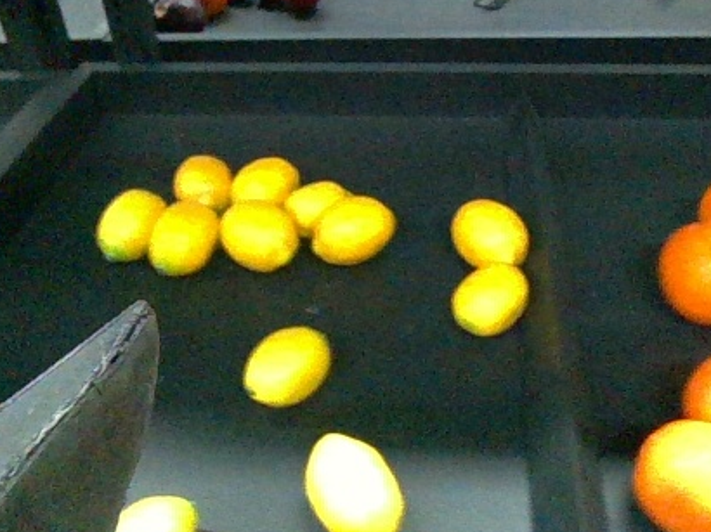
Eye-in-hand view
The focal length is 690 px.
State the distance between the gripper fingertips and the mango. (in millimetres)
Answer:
399 mm
